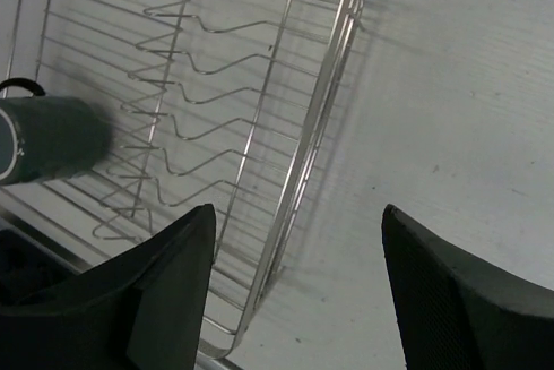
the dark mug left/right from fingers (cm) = left by 24.5
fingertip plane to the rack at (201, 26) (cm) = 29.0
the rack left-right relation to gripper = left
